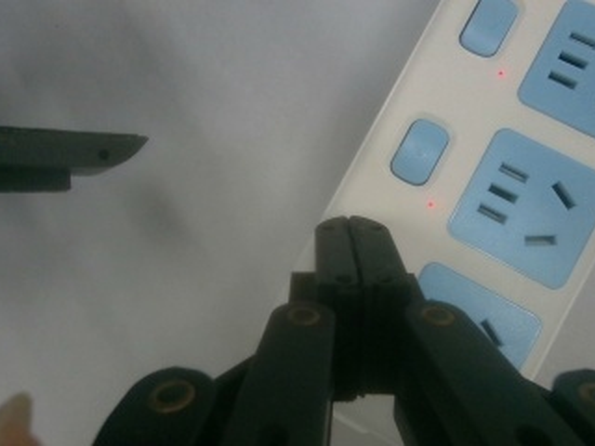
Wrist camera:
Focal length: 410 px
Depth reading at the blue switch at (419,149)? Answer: 11.2 centimetres.
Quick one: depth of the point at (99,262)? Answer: 15.2 centimetres.
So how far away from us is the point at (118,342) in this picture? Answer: 14.9 centimetres.
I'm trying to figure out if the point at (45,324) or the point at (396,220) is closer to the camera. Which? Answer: The point at (396,220).
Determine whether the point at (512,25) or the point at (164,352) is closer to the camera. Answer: The point at (512,25).
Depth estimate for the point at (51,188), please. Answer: 10.3 centimetres.
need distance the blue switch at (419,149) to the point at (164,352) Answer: 11.1 centimetres.
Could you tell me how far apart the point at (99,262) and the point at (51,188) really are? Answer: 5.6 centimetres.
